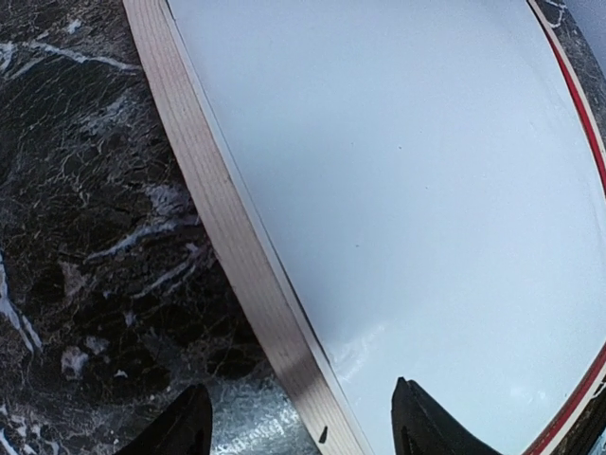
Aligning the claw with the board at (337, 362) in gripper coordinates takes 16 mm right and 23 mm down.
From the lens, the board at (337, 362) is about 137 mm away.
